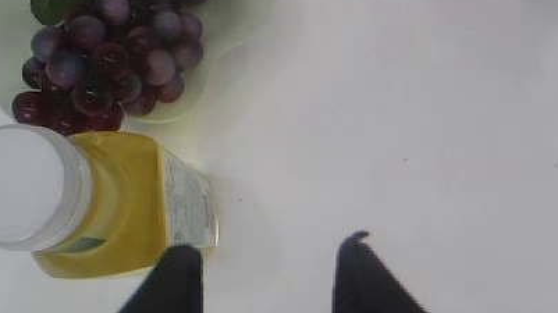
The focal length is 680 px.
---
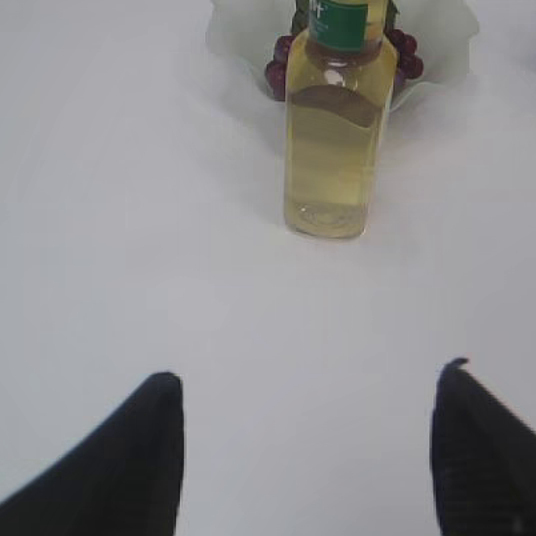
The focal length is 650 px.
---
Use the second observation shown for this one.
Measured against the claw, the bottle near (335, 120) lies right.
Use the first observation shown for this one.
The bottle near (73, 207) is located 12 centimetres from the end effector's fingertips.
